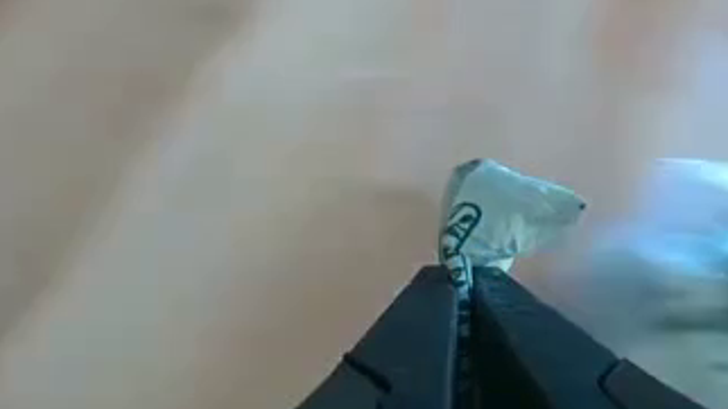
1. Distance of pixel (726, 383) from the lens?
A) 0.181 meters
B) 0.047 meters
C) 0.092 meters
A
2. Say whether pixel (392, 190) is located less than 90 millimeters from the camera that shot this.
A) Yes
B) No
B
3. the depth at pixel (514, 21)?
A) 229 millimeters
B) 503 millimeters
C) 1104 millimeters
A
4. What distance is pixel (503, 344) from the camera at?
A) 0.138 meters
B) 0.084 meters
B
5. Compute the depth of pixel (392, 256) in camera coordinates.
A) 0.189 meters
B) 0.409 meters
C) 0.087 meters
A
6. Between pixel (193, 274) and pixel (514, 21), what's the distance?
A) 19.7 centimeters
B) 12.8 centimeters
B
